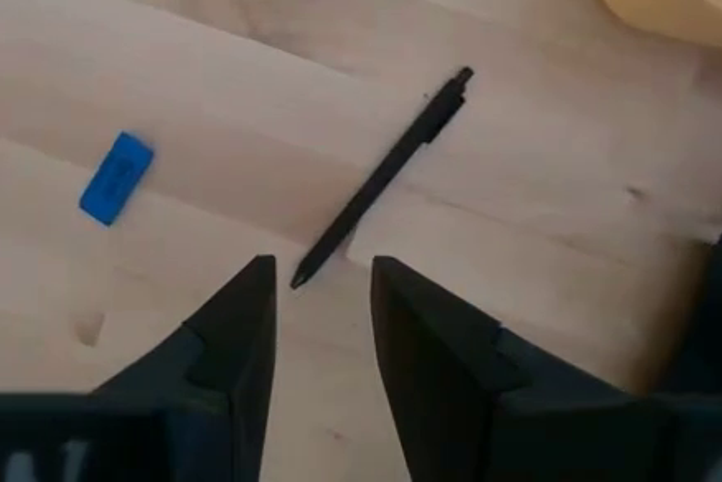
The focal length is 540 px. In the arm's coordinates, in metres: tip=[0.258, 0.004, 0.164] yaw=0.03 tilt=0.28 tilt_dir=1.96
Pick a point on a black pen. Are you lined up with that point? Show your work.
Black pen: pixel (381, 177)
Spot straight below the gripper: (337, 186)
Gap right in the picture ≈ 0.023 m
Gap up in the picture ≈ 0.005 m
Picture right, in the arm's axes = (cos(yaw), sin(yaw)) = (cos(0.03), sin(0.03)) = (1.000, 0.030)
Picture up, in the arm's axes = (-sin(yaw), cos(yaw)) = (-0.030, 1.000)
Move = gap right × picture right + gap up × picture up = 0.023 × (1.000, 0.030) + 0.005 × (-0.030, 1.000) = (0.023, 0.006) m
Target = tip + move = (0.258, 0.004) + (0.023, 0.006) = (0.281, 0.010) m
Length of the move = √(0.023² + 0.006²) = 0.024 m
Lined up (within 0.02 m)? 0.024 ≥ 0.02, so no
